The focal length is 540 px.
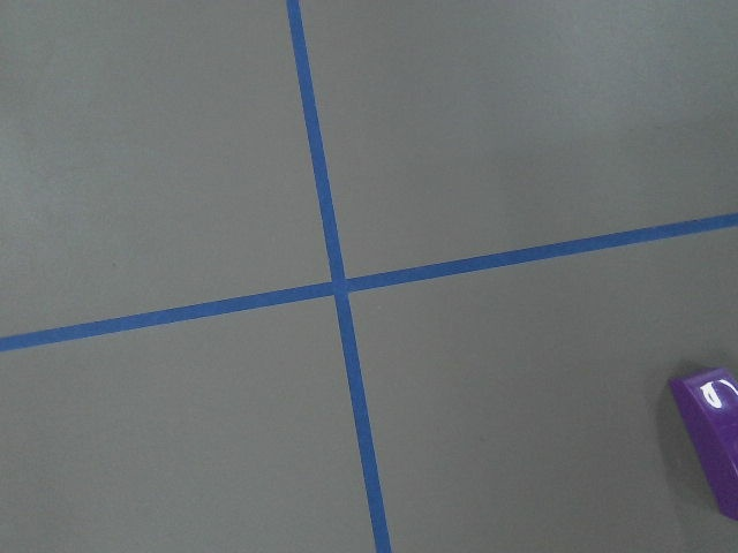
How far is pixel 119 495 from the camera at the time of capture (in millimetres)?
362

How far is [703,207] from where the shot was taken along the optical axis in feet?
1.300

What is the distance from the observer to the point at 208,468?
365mm

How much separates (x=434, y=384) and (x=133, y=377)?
211 millimetres

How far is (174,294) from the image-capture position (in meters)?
0.385

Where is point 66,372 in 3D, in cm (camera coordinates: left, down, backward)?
(21.3, 6.5, -37.6)

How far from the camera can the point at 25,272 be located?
387mm

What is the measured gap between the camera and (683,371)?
377 millimetres

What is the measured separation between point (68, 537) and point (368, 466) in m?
0.206

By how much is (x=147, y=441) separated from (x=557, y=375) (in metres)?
0.288

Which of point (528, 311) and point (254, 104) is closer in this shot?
point (528, 311)

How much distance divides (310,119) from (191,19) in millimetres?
127

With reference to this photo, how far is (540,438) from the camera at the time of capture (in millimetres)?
369

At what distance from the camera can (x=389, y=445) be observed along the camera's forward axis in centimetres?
36.8

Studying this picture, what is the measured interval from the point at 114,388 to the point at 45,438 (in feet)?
0.186

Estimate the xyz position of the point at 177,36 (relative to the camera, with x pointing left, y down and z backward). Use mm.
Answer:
(150, -190, -418)

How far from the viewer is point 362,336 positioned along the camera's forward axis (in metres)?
0.380

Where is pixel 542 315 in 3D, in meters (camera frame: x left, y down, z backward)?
(-0.124, 0.025, -0.383)

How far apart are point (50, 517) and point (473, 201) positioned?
36.7 centimetres

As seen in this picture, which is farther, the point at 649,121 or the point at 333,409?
the point at 649,121
